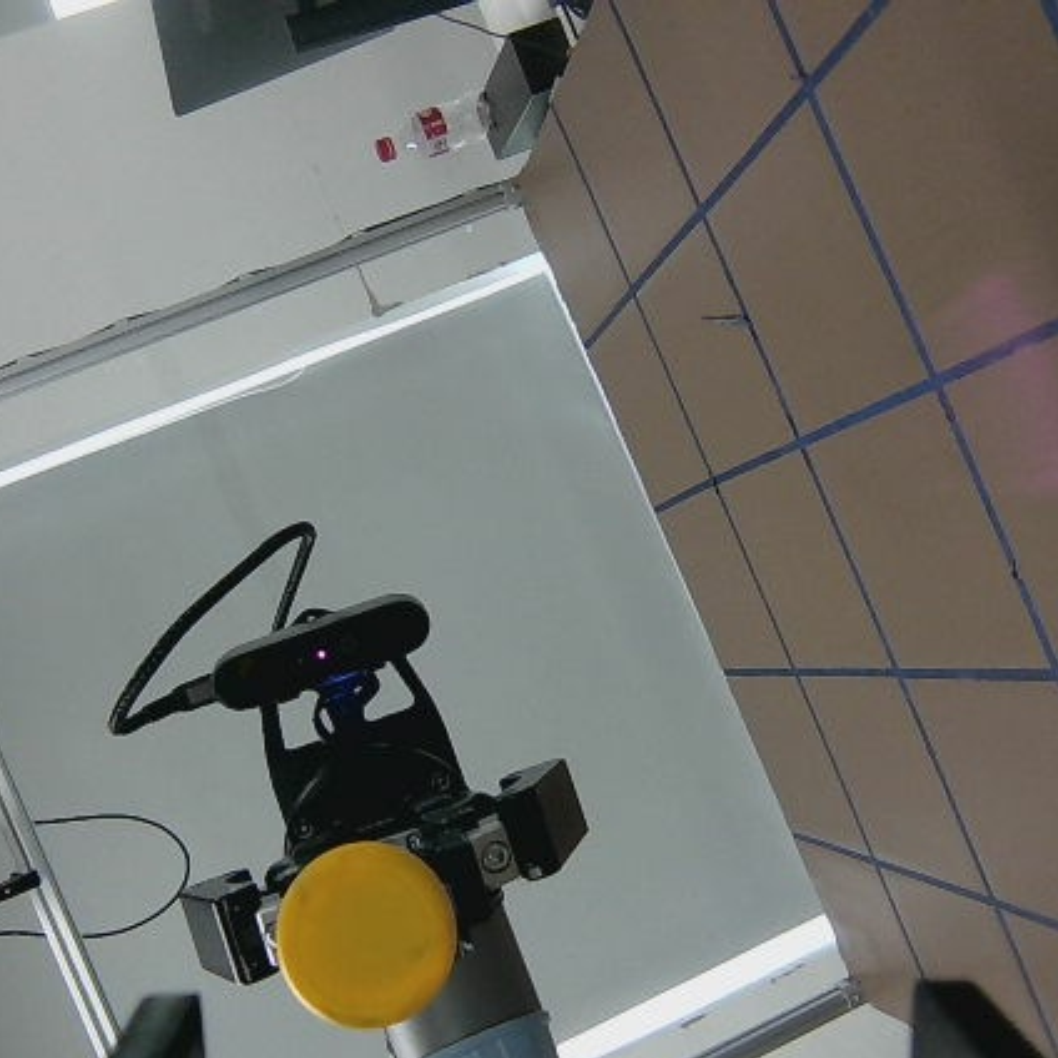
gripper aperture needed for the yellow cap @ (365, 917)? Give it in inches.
The yellow cap @ (365, 917): about 1.5 in.
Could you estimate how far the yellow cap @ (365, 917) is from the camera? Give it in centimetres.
The depth is 24.8 cm.
